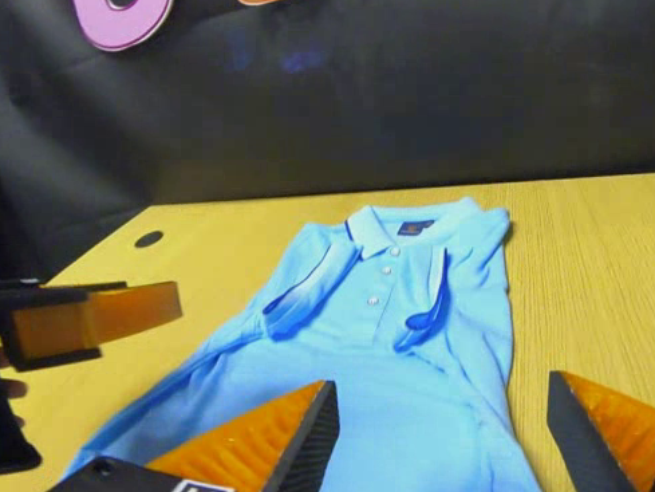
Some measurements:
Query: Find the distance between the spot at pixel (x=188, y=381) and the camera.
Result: The depth is 33.5 centimetres.
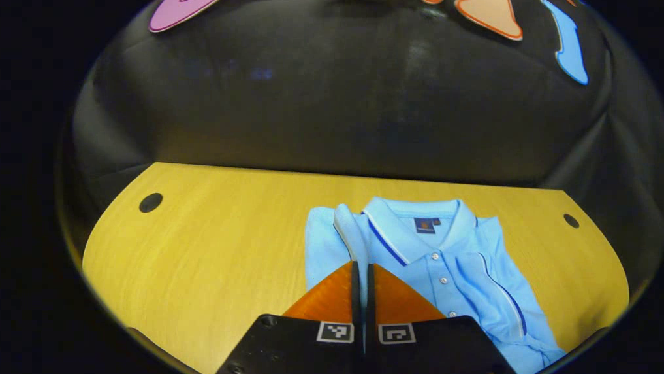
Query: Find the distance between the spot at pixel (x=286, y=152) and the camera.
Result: The depth is 31.2 centimetres.
